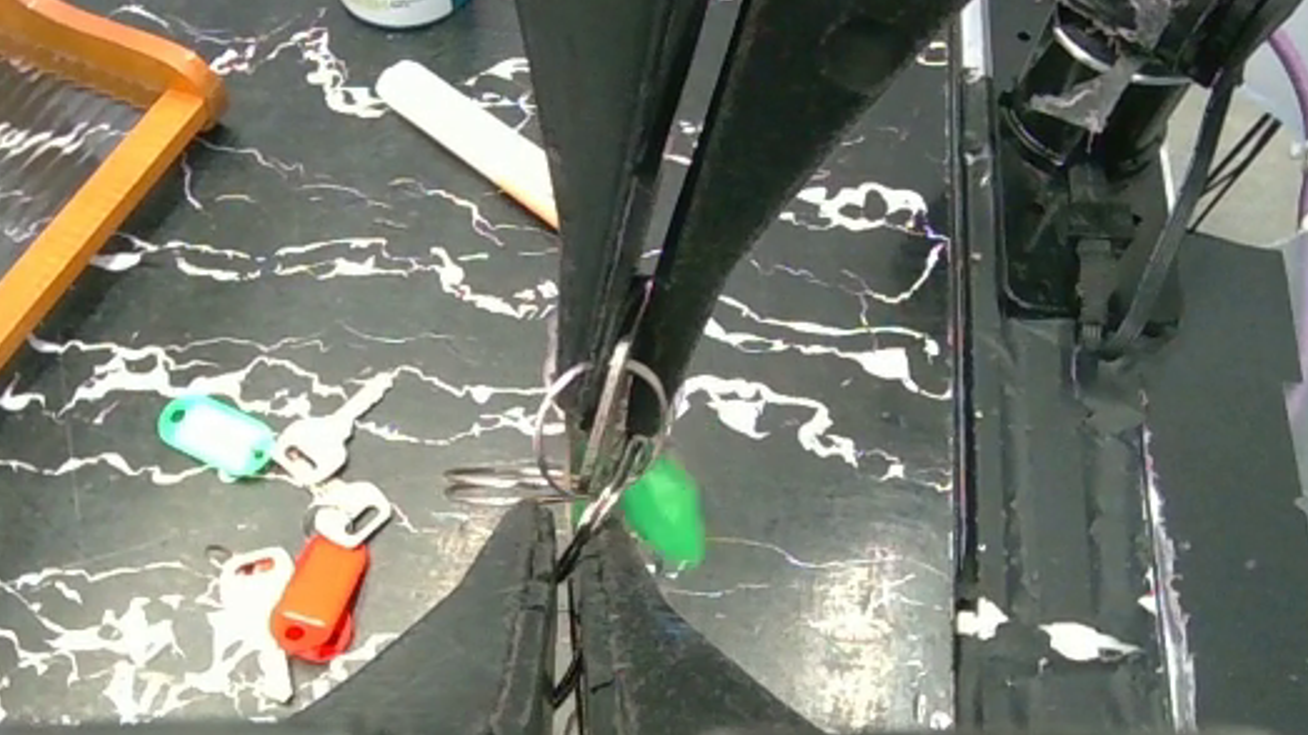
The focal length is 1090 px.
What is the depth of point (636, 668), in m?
0.088
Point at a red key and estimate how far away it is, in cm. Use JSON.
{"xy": [313, 613], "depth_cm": 35.8}
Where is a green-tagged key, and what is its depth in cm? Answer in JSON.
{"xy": [203, 426], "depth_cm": 39.8}
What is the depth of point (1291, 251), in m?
0.444
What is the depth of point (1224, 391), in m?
0.410
